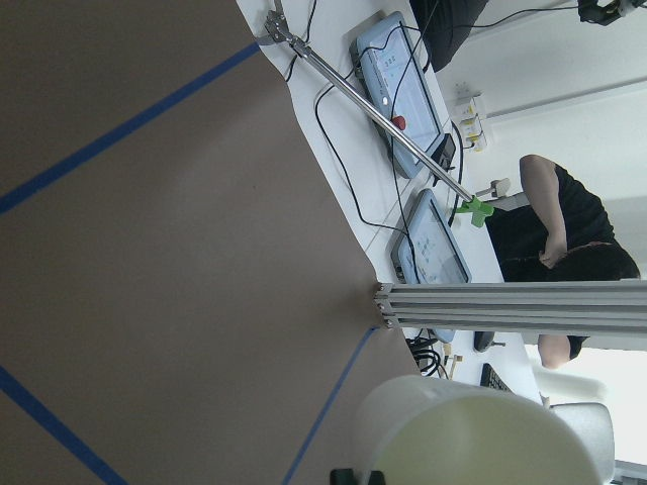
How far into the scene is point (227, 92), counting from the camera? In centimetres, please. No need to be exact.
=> 49 centimetres
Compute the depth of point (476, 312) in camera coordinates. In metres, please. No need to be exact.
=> 0.60 metres
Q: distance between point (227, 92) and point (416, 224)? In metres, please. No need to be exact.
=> 0.57 metres
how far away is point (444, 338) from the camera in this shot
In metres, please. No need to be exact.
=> 1.03 metres
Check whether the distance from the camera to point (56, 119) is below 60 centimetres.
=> Yes
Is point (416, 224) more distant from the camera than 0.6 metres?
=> Yes
